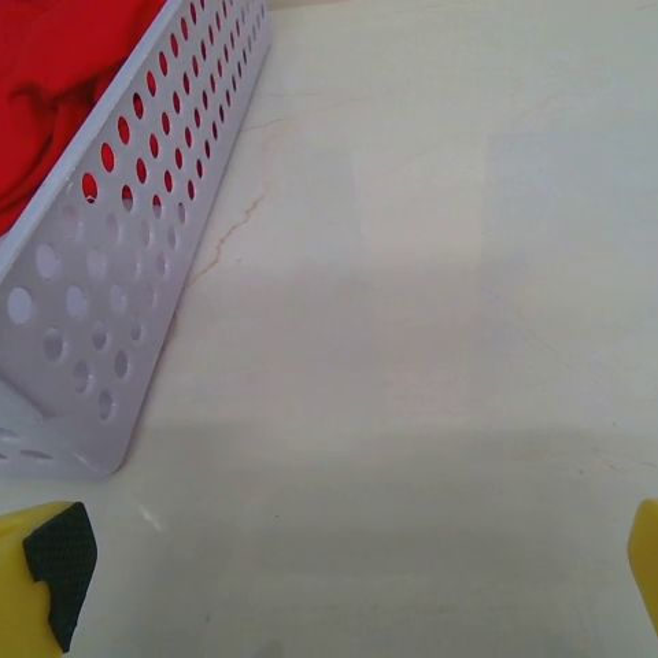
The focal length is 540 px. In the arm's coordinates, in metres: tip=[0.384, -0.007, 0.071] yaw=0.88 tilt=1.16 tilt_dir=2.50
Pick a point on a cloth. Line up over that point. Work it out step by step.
Cloth: pixel (10, 74)
Spot straight below the gripper: (383, 610)
Offset right in the image ≈ -0.146 m
Offset up in the image ≈ 0.196 m
Image right, in the arm's axes = (cos(yaw), sin(yaw)) = (cos(0.88), sin(0.88)) = (0.637, 0.771)
Image up, in the arm's axes = (-sin(yaw), cos(yaw)) = (-0.771, 0.637)
Move = offset right × image right + offset up × image up = -0.146 × (0.637, 0.771) + 0.196 × (-0.771, 0.637) = (-0.244, 0.012) m
New position = tip + move = (0.384, -0.007) + (-0.244, 0.012) = (0.140, 0.005) m
Length of the move = √((-0.244)² + 0.012²) = 0.244 m
Lined up already (within 0.02 m)? 0.244 ≥ 0.02, so no
